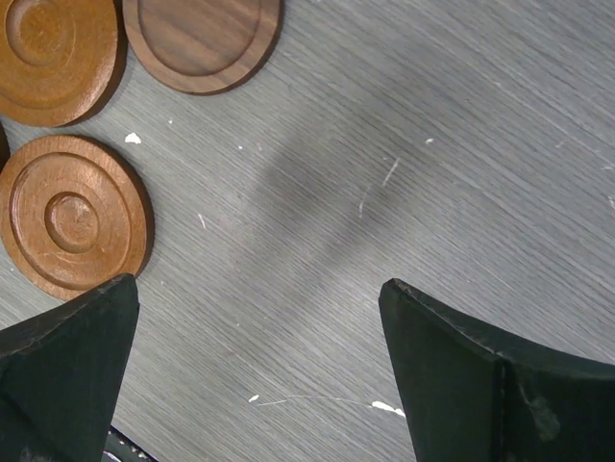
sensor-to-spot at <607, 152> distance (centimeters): 22.0
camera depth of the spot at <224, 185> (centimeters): 24.5
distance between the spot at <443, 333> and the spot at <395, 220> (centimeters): 14.4
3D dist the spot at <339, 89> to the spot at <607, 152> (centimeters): 13.6
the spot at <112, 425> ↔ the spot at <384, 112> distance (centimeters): 28.9
